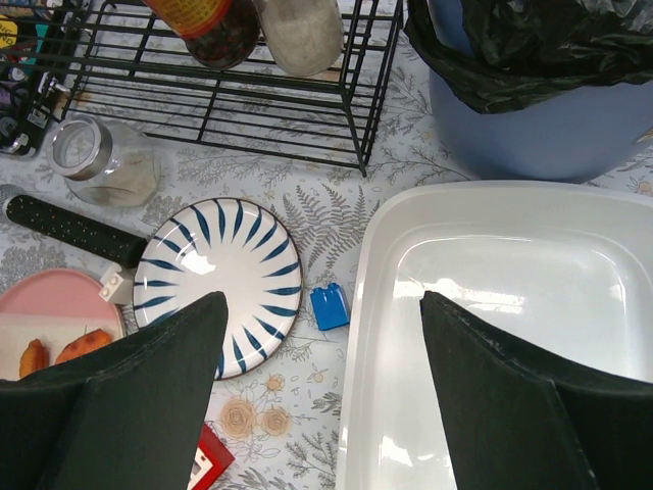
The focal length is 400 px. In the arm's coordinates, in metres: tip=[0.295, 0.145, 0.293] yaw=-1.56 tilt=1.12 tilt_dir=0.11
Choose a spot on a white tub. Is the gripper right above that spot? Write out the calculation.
White tub: pixel (571, 306)
Where the gripper would land: (380, 330)
Gap right in the image: about 0.184 m
Gap up in the image: about 0.020 m
Image right, in the arm's axes = (cos(yaw), sin(yaw)) = (cos(-1.56), sin(-1.56)) = (0.011, -1.000)
Image up, in the arm's axes = (-sin(yaw), cos(yaw)) = (1.000, 0.011)
Move = gap right * image right + gap up * image up = 0.184 * (0.011, -1.000) + 0.020 * (1.000, 0.011) = (0.022, -0.184) m
Target = tip + move = (0.295, 0.145) + (0.022, -0.184) = (0.317, -0.039) m
Distance to move = sqrt(0.022^2 + (-0.184)^2) = 0.185 m
Lined up (within 0.02 m)? 0.185 >= 0.02, so no
